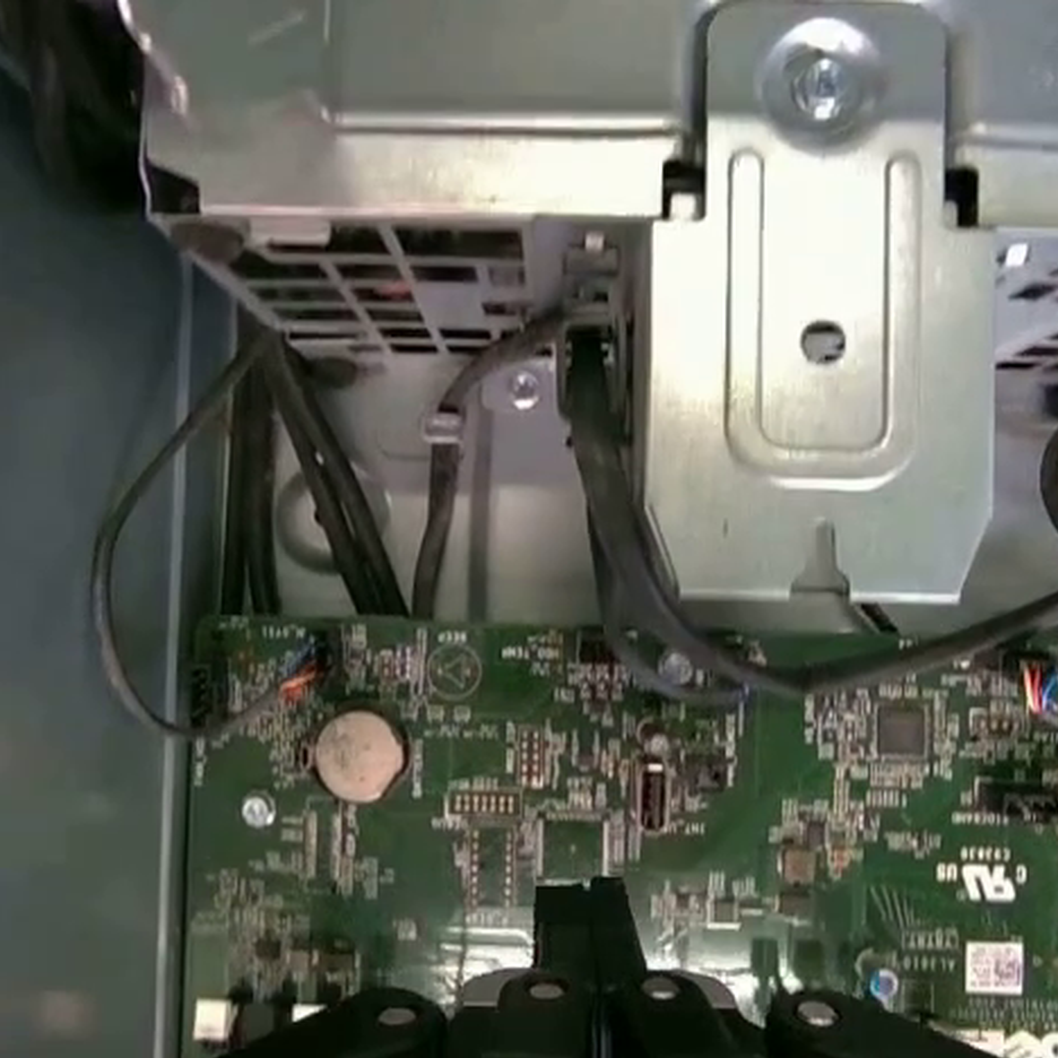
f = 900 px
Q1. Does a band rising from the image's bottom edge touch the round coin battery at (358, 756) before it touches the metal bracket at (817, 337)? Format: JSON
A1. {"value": "yes"}

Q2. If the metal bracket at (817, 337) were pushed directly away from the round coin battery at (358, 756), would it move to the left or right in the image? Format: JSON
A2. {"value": "right"}

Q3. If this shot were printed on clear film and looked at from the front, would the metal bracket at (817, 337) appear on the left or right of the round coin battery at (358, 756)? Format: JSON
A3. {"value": "right"}

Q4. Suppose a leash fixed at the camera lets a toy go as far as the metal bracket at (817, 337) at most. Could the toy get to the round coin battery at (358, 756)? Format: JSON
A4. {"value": "no"}

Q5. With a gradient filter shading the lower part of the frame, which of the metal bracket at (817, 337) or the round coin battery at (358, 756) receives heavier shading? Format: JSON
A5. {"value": "the round coin battery"}

